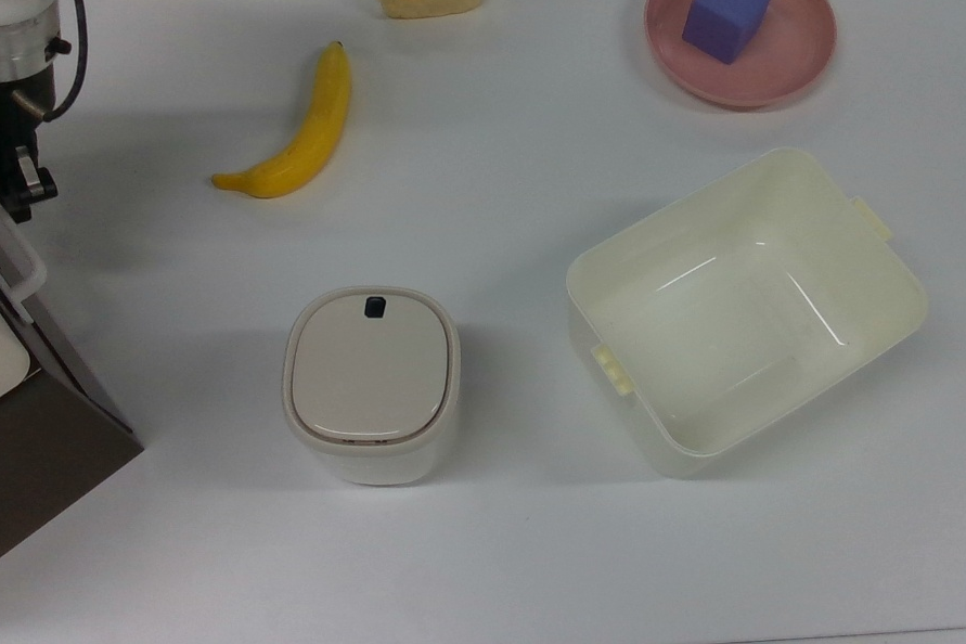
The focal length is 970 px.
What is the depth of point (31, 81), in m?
0.66
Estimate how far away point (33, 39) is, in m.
0.62
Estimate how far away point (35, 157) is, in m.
0.70
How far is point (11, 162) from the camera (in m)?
0.69
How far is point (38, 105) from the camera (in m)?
0.68
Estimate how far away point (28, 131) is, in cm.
68.5
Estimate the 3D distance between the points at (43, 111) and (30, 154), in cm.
3.7
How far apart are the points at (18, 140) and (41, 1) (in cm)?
11.8
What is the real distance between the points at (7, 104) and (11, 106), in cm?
0.4
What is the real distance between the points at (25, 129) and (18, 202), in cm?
5.9
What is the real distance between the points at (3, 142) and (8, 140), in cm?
0.7
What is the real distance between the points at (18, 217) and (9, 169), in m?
0.08
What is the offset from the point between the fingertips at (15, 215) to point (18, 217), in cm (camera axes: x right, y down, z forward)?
1.0, 0.2, -1.3
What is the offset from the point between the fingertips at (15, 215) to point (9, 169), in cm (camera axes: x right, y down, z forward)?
3.7, -3.0, -7.9
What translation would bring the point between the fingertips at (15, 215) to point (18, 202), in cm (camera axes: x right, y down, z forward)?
4.5, -0.6, -8.2
